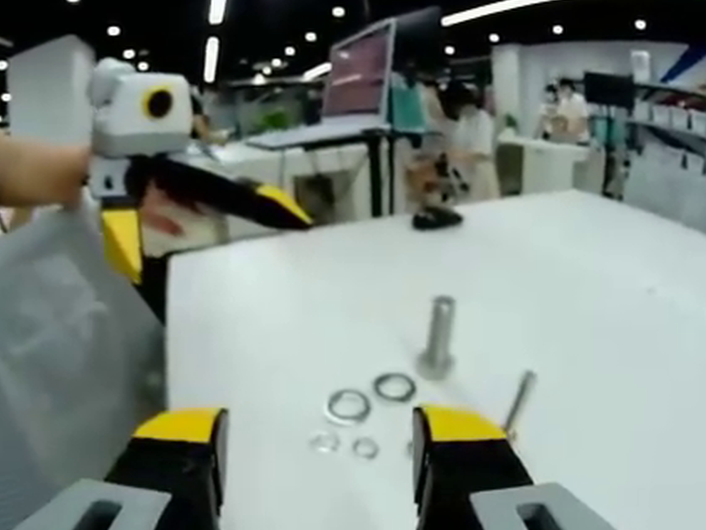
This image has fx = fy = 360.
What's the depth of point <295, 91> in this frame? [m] ~4.26 metres
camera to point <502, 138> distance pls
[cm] ~351 centimetres
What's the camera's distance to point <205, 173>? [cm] ~25 centimetres
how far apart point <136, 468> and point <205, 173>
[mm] ~230 millimetres
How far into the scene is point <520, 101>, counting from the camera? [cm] ~450 centimetres
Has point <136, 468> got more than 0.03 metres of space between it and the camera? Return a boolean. True
